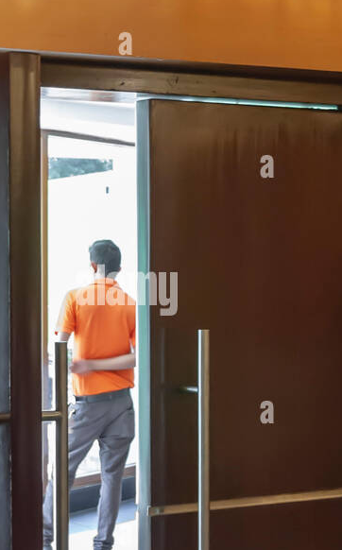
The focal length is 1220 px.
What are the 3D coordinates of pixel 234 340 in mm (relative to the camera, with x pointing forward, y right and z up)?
(3226, 169, -174)

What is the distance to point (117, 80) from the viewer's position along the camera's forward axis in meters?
2.98

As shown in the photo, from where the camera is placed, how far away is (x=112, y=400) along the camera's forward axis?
219 inches

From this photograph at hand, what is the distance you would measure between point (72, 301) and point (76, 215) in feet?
8.12

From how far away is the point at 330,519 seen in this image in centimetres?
339

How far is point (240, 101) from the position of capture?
3.24m

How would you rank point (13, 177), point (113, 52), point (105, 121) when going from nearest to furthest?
point (13, 177) < point (113, 52) < point (105, 121)

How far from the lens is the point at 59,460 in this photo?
2387 mm

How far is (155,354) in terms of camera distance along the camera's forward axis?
3.12 m

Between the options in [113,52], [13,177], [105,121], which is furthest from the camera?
[105,121]

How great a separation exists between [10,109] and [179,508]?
1.26 m

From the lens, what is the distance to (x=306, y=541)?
3.34 metres

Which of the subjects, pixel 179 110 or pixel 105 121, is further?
pixel 105 121

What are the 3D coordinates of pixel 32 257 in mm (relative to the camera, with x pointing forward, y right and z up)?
(2397, -273, 34)

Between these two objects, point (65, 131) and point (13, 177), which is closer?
point (13, 177)

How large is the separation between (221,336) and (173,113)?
1.94 ft

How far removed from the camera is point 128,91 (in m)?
3.01

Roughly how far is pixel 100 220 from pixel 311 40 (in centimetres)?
464

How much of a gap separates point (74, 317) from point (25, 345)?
9.71 feet

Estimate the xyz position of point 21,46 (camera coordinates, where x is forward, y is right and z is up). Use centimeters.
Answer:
(278, -34, 52)

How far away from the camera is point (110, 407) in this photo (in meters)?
5.57

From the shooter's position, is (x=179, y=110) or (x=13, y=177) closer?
(x=13, y=177)

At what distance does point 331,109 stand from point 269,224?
378 millimetres
